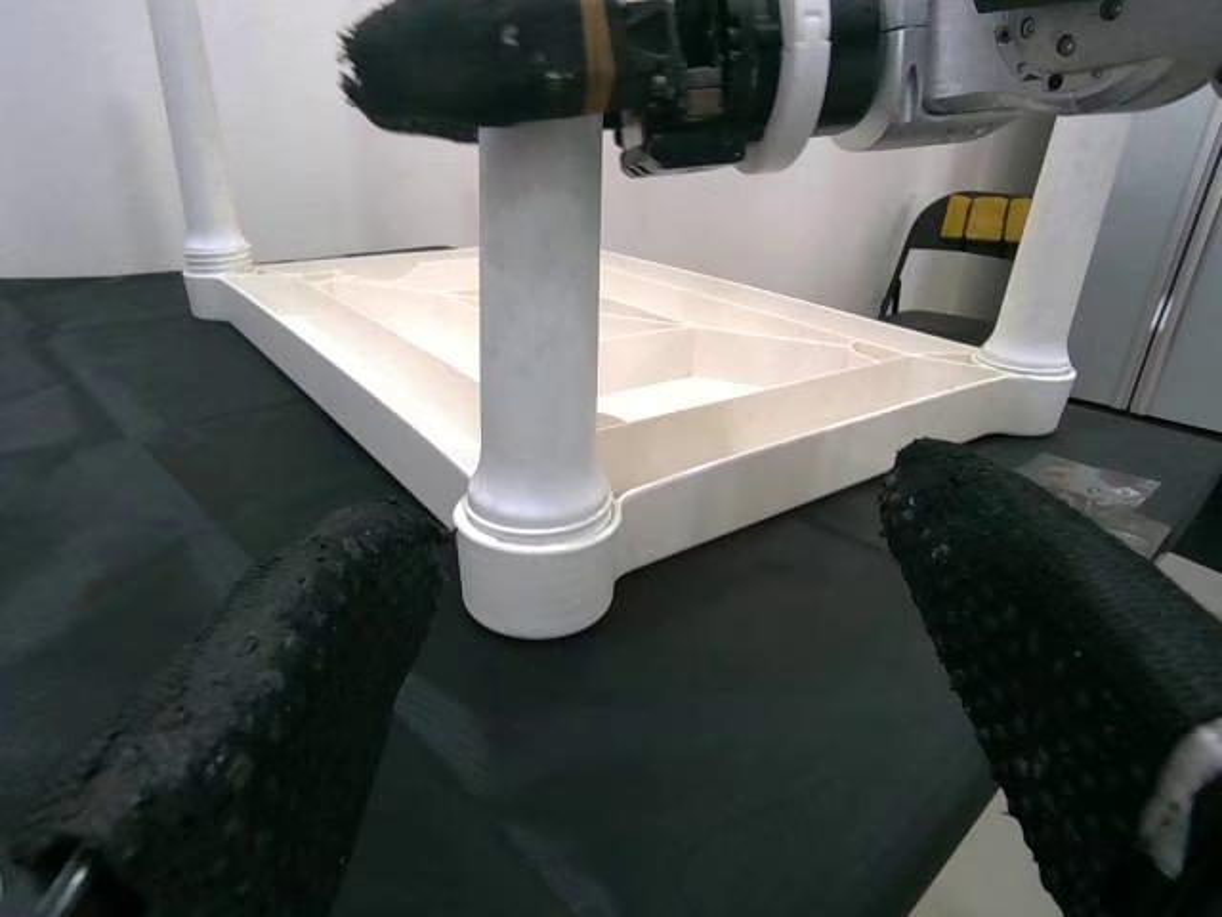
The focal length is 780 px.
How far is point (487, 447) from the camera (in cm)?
21.3
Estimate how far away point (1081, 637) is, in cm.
6.4
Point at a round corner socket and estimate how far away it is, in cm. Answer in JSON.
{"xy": [531, 591], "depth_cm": 21.3}
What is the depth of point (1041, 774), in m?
0.067
